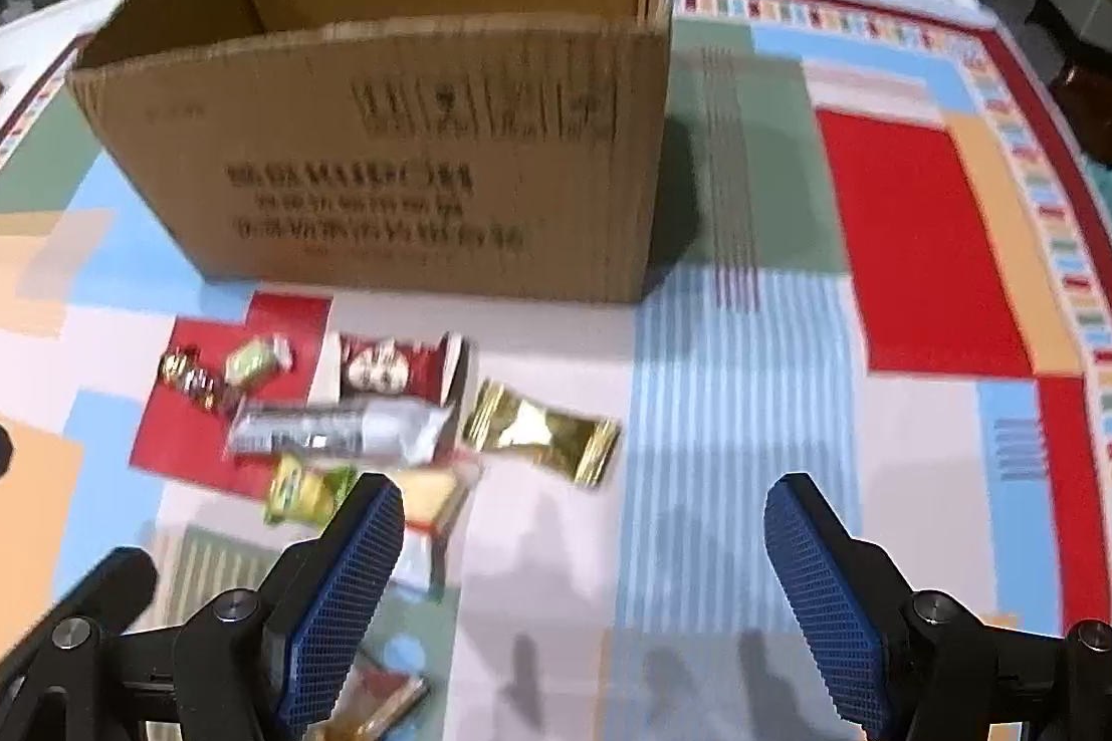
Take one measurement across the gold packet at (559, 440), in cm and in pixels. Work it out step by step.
True span ≈ 5.9 cm
Opposite edges: (472, 411), (609, 457)
Span in the image = √((609 - 472)² + (457 - 411)²) = 145 px
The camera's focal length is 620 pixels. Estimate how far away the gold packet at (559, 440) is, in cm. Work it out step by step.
Depth = focal length × true span / span in the image = 620 × 5.9 / 145 = 25.2 cm
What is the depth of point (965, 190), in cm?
32.0
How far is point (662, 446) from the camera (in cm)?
24.6
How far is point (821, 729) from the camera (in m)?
0.183
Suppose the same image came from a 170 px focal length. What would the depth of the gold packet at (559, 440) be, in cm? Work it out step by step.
Depth = focal length × true span / span in the image = 170 × 5.9 / 145 = 6.9 cm
